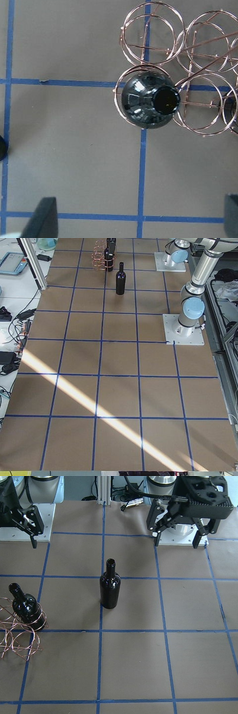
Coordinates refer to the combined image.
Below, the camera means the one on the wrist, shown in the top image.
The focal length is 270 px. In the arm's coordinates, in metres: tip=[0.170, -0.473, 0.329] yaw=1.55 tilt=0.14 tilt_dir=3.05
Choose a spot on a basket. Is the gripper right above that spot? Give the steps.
Basket: at (206, 47)
Spot straight below the gripper: (124, 140)
Gap right in the image ~ 0.149 m
Gap up in the image ~ 0.164 m
Image right, in the arm's axes = (cos(yaw), sin(yaw)) = (cos(1.55), sin(1.55)) = (0.021, 1.000)
Image up, in the arm's axes = (-sin(yaw), cos(yaw)) = (-1.000, 0.021)
Move = gap right * image right + gap up * image up = 0.149 * (0.021, 1.000) + 0.164 * (-1.000, 0.021) = (-0.161, 0.152) m
Goal = tip + move = (0.170, -0.473) + (-0.161, 0.152) = (0.009, -0.321) m
Length of the move = sqrt((-0.161)**2 + 0.152**2) = 0.221 m
Lined up (within 0.02 m)? 0.221 >= 0.02, so no
